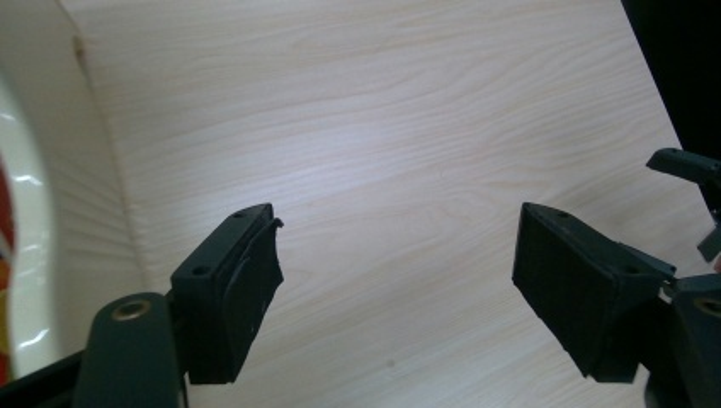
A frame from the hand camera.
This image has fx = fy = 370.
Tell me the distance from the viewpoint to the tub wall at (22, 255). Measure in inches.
4.6 inches

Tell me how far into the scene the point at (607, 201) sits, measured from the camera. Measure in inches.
14.6 inches

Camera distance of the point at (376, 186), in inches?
12.1 inches

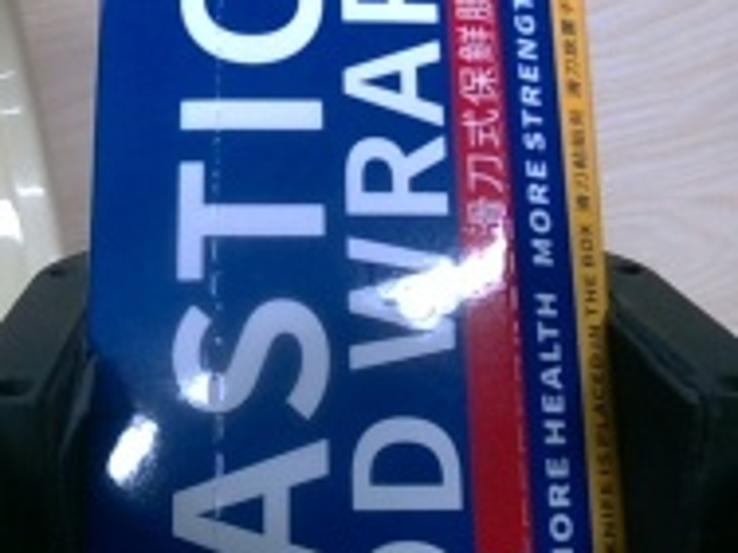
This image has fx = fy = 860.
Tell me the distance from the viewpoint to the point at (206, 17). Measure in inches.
3.4 inches

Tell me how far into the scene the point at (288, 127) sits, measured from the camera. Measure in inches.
3.4 inches

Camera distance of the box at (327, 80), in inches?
3.4 inches

